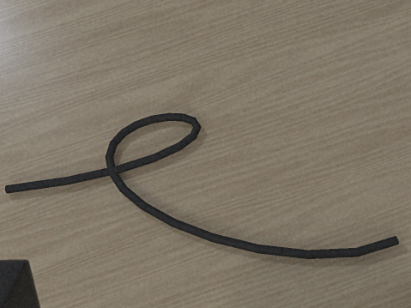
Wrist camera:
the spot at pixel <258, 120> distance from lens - 12.0 in
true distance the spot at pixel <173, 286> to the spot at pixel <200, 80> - 4.4 in
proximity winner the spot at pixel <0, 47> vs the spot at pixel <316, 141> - The spot at pixel <316, 141>
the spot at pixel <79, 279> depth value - 11.1 in
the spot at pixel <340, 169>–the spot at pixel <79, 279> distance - 5.3 in
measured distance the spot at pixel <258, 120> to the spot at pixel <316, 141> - 1.3 in
